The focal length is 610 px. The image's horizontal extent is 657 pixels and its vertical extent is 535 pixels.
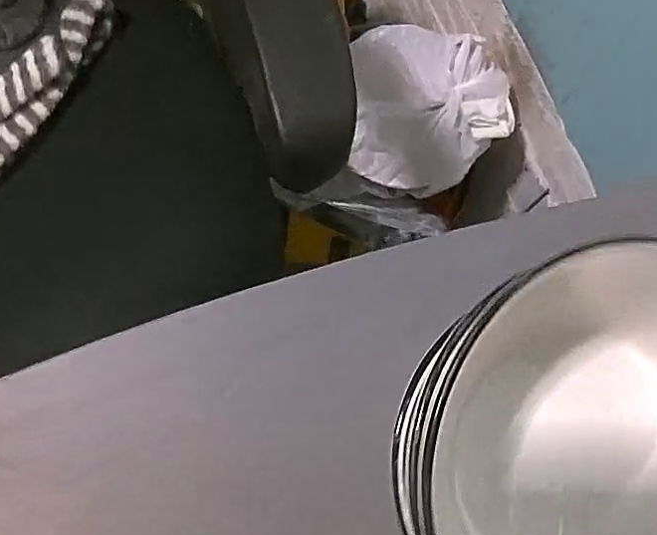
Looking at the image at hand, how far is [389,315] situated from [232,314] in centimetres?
5.7

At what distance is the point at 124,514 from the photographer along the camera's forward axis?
196 millimetres

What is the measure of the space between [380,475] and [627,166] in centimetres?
40.5

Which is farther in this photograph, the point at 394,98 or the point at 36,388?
the point at 394,98

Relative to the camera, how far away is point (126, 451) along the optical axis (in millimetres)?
202

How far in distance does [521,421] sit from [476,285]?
7.5 cm

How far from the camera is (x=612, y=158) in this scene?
0.501 m

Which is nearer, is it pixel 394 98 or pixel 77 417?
pixel 77 417

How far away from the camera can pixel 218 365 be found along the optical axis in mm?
212

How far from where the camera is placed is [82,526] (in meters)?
0.194

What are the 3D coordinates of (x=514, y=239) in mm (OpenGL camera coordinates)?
(72, 12, -231)

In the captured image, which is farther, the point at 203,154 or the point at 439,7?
the point at 439,7

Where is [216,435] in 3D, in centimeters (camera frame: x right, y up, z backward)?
(-4.0, -5.8, -20.6)

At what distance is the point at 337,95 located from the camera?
0.311 metres

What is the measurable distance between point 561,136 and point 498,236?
1.312 ft

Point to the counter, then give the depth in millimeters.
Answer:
(245, 424), 207 millimeters

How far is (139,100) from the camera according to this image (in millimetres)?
480

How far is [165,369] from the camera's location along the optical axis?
0.211 meters
